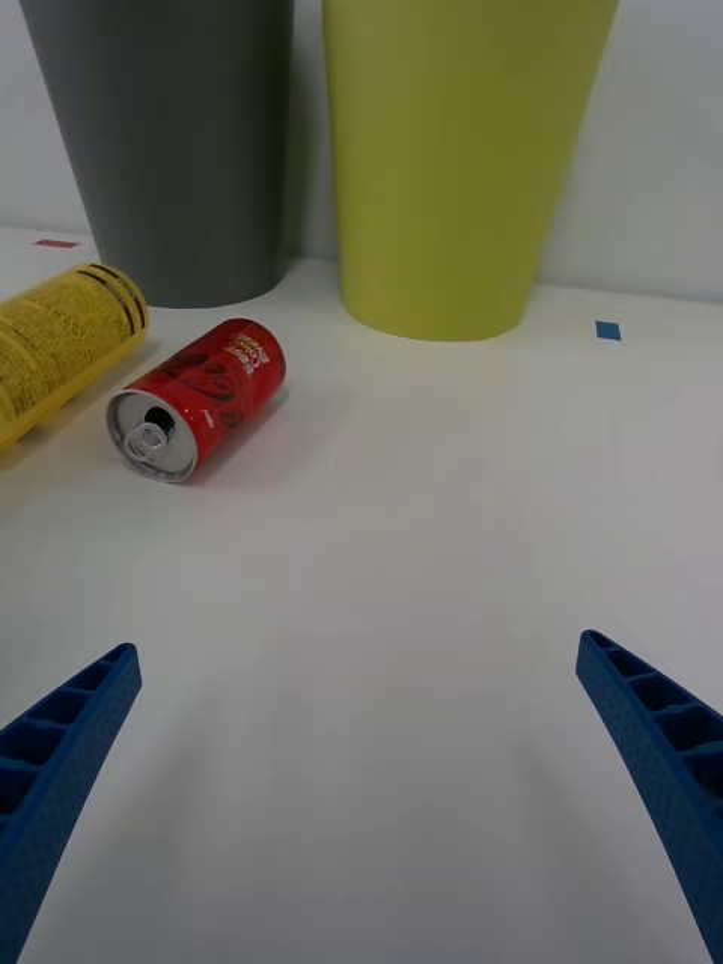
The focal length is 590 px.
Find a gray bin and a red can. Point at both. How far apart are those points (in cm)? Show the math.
Gray bin: pixel (167, 142), depth ~ 40.9 cm
Red can: pixel (198, 395), depth ~ 29.1 cm
Gap in the image plane ~ 20.3 cm
Depth gap = 40.9 - 29.1 = 11.8 cm
Straight-line distance = sqrt(gap in the image plane**2 + depth gap**2) = sqrt(20.3**2 + 11.8**2) = 23.5 cm
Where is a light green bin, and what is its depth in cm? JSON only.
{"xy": [452, 151], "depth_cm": 37.0}
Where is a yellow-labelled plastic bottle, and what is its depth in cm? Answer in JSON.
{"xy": [61, 348], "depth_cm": 32.9}
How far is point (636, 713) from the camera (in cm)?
11.9
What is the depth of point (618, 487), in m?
0.32
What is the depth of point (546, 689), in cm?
21.9
